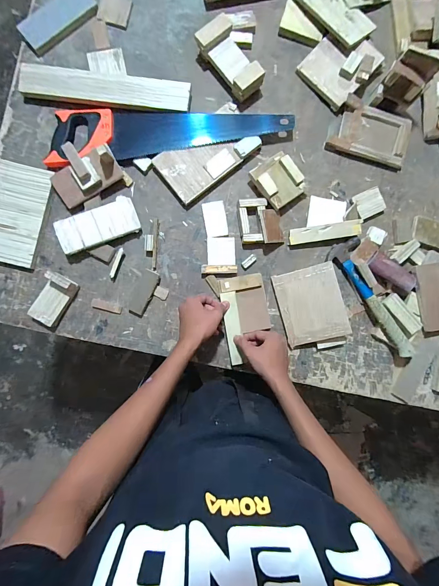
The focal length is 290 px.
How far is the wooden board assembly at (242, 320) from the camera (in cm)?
62.7
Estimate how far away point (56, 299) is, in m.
0.570
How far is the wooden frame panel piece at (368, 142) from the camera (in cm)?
65.0
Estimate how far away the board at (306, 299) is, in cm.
61.9
